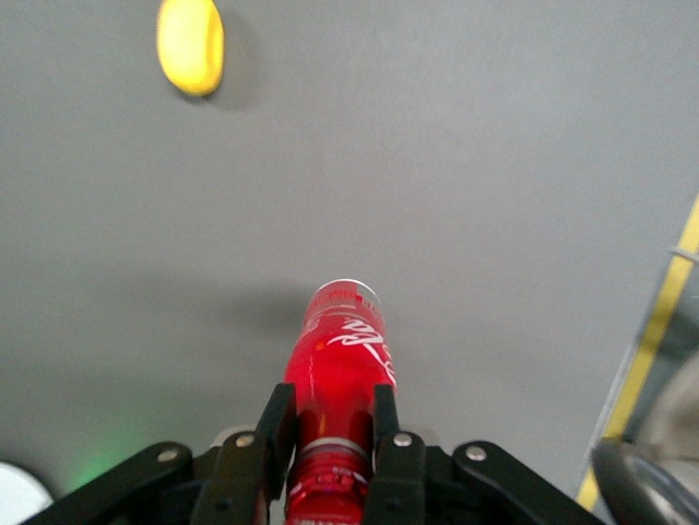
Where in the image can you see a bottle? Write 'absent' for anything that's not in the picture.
x=338, y=354
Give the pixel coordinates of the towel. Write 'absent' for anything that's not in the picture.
absent
